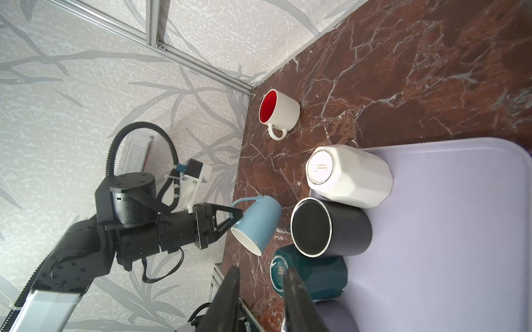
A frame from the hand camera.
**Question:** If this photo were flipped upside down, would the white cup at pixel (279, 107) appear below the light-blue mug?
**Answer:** yes

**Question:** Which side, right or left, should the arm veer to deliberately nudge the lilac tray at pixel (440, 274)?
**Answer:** right

